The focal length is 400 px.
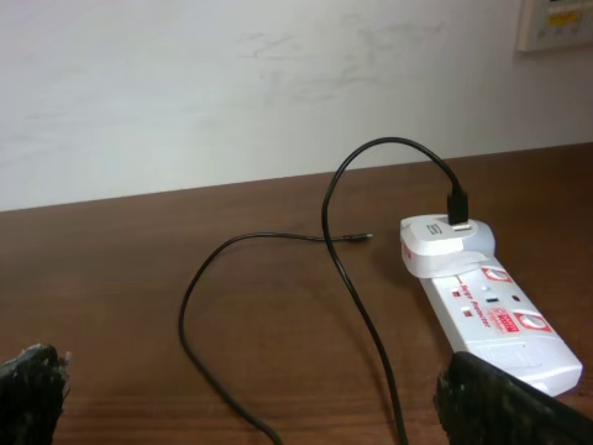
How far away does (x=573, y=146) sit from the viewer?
2.041 ft

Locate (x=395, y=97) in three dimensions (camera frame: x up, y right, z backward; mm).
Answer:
(177, 139, -582)

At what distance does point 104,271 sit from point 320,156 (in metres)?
0.348

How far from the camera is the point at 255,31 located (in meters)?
0.529

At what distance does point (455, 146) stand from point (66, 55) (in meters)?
0.575

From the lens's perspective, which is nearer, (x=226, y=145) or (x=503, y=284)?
(x=503, y=284)

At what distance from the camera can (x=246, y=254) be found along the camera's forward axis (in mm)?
453

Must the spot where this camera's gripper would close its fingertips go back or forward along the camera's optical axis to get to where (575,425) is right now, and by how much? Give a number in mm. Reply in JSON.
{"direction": "back", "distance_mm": 29}

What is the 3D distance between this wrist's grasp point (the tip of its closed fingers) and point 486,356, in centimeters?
23.3

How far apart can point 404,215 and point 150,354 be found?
32.4 centimetres

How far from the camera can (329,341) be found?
330 mm

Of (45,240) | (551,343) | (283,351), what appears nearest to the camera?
(551,343)

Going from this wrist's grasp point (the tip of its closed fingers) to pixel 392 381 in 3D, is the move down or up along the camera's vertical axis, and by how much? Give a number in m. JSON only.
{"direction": "down", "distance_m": 0.077}

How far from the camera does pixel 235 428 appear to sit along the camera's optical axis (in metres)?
0.268

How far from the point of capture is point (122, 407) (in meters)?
0.286

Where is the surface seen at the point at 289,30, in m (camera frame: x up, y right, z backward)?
(0.255, -0.010, -0.531)

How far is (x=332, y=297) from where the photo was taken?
0.377 m

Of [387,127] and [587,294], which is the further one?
[387,127]

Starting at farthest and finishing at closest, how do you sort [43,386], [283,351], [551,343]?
[283,351] → [551,343] → [43,386]

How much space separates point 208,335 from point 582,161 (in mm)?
547

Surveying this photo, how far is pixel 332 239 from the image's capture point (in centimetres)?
46.3

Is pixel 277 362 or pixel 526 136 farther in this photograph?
pixel 526 136

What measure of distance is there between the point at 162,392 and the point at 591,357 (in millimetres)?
309

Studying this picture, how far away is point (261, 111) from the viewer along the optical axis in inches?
22.82

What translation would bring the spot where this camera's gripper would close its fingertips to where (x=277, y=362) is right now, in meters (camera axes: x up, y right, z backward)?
(-0.075, -0.006, -0.220)

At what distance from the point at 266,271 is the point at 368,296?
0.109 m

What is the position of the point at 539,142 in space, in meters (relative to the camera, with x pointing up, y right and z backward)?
(0.118, 0.356, -0.626)
